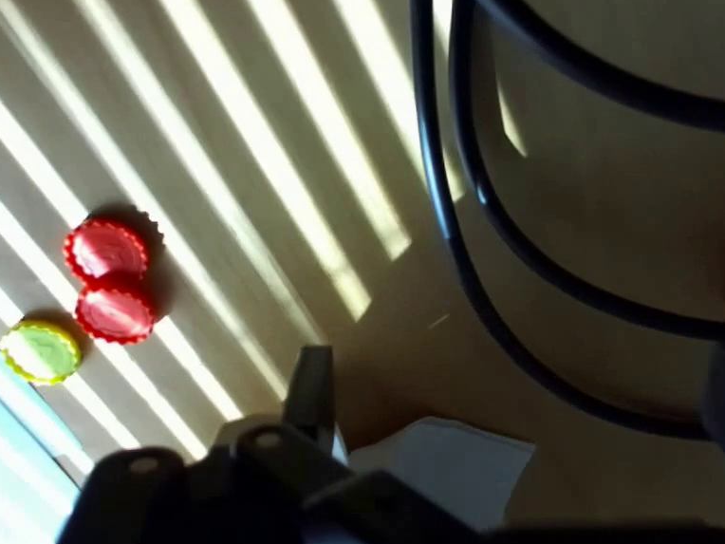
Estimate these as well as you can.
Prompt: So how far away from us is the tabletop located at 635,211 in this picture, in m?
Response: 0.271m.

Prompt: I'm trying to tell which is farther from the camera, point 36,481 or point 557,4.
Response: Point 36,481.

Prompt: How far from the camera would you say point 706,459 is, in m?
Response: 0.337m.

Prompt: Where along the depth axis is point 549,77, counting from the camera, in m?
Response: 0.246m.

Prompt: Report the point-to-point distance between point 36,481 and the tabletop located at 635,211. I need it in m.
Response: 0.306m.

